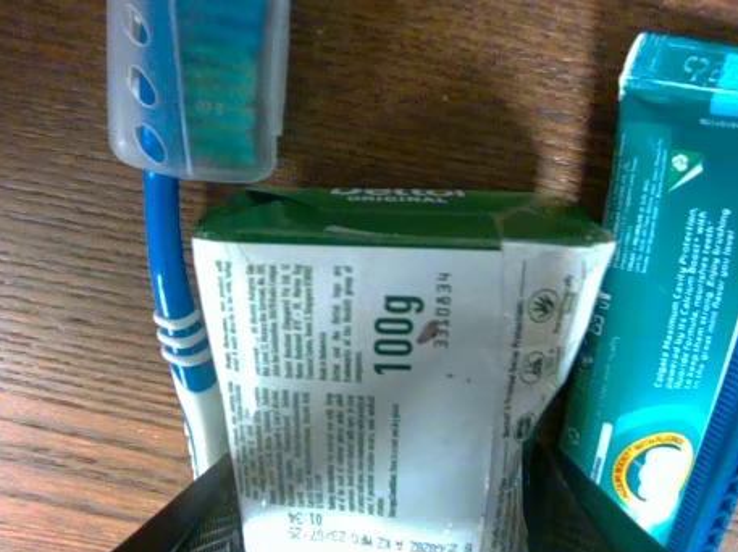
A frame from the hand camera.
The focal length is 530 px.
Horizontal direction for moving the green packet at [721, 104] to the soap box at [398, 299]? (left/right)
Left

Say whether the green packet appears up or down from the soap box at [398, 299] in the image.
Up

